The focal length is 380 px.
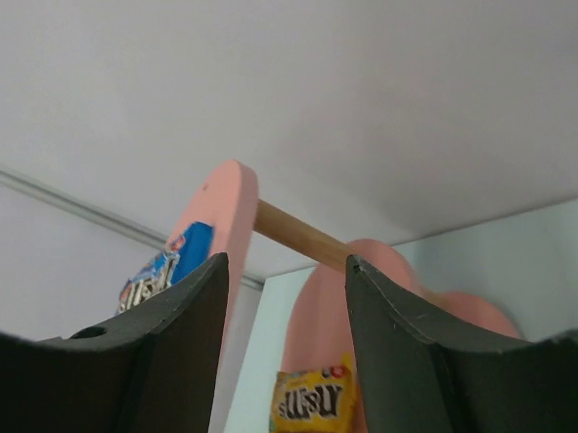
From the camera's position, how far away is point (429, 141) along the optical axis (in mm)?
412

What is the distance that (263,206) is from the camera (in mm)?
353

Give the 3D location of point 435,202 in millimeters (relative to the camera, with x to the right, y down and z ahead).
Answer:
(197, -18, 511)

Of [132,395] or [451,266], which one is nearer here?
[132,395]

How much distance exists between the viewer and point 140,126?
520mm

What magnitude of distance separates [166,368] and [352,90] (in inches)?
13.71

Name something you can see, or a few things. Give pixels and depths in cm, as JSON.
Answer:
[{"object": "yellow packet", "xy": [314, 404], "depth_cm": 31.5}]

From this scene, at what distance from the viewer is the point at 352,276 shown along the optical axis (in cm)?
13.1

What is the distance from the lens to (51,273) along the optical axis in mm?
774

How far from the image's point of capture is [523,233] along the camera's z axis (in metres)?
0.463

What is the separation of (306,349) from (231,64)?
29.7 cm

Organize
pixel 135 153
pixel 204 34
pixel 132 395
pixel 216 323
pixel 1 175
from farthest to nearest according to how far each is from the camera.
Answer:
pixel 1 175 → pixel 135 153 → pixel 204 34 → pixel 216 323 → pixel 132 395

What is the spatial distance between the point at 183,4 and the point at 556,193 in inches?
17.36

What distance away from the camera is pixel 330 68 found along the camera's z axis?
0.358m

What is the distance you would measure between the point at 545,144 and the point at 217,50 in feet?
1.098

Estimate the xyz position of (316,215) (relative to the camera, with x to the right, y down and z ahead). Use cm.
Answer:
(4.4, -0.2, 62.2)

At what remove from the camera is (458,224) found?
0.544 m

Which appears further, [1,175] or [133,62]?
[1,175]
